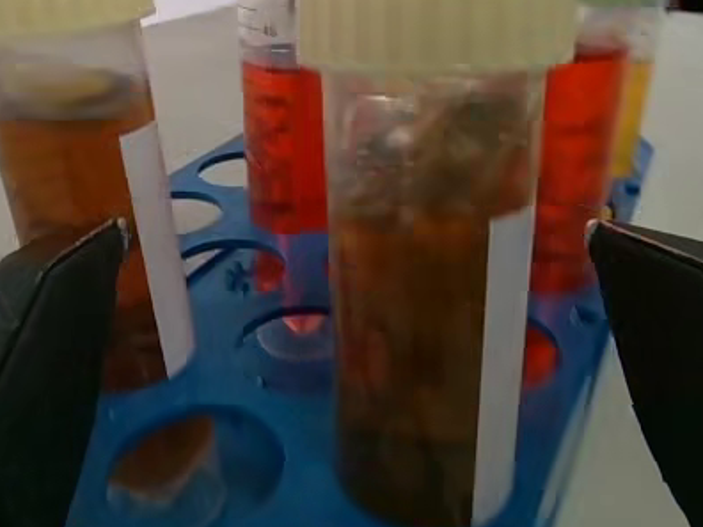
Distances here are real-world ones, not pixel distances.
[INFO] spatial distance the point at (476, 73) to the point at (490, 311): 3.2 centimetres
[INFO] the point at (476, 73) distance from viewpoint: 8.3 centimetres
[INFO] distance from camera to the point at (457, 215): 9.0 centimetres
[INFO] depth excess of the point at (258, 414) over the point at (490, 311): 3.2 centimetres
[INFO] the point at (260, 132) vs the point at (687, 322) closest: the point at (687, 322)
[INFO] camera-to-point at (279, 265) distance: 17.6 centimetres
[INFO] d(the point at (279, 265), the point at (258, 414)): 5.5 centimetres
